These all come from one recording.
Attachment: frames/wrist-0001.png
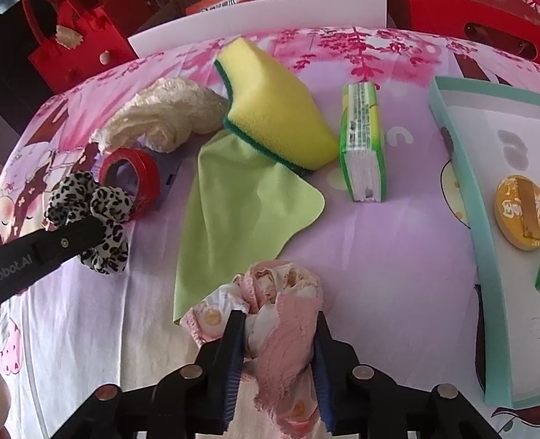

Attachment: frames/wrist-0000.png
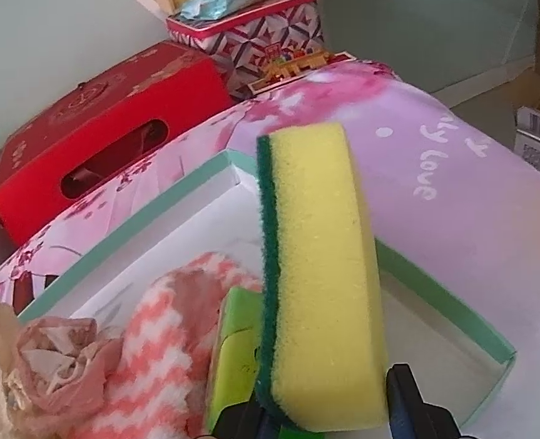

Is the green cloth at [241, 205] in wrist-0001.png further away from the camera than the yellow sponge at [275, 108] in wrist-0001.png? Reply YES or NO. YES
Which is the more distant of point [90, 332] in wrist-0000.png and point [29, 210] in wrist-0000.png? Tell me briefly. Looks like point [29, 210] in wrist-0000.png.
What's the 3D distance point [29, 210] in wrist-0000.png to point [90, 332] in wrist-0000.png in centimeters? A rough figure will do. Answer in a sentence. It's about 33 centimeters.
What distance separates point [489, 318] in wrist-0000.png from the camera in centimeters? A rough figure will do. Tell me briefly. Maybe 16 centimeters.
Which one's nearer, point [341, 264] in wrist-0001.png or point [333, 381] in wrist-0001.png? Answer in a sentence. Point [333, 381] in wrist-0001.png is closest.
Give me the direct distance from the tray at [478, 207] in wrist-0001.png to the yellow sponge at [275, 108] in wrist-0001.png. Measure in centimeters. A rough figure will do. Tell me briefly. Somewhere around 12 centimeters.
